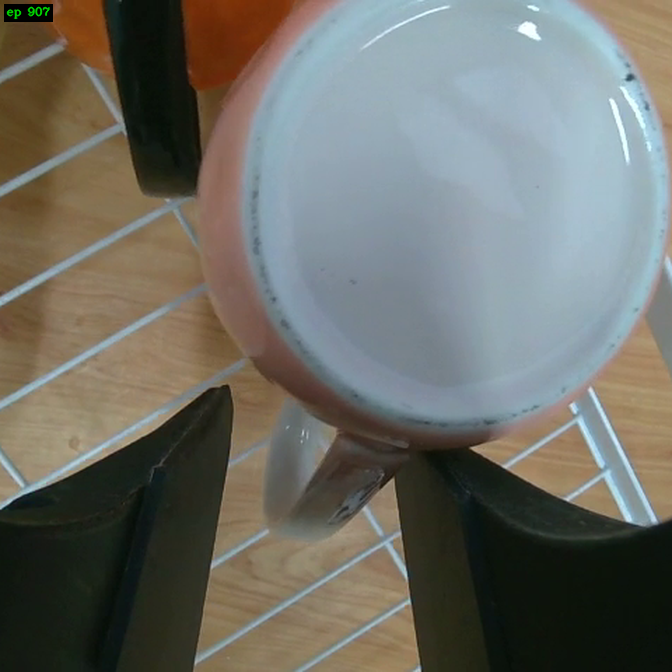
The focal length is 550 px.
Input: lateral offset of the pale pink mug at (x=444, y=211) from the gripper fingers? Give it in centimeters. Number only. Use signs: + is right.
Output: 2
